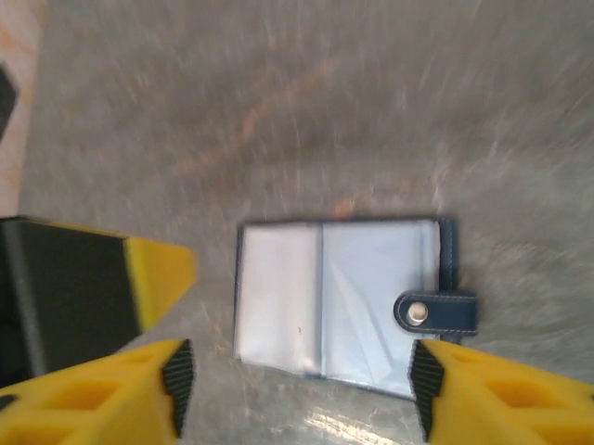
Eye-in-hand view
### Point (272, 316) nearer to the lens than point (207, 270)?
Yes

### Point (372, 126) nearer to the lens than point (134, 362)?
No

### Point (238, 226) nearer to the lens than point (482, 42)?
No

### If you measured straight from point (134, 362) to point (272, 316) with a ruler, what would you get (cm)?
18.0 centimeters

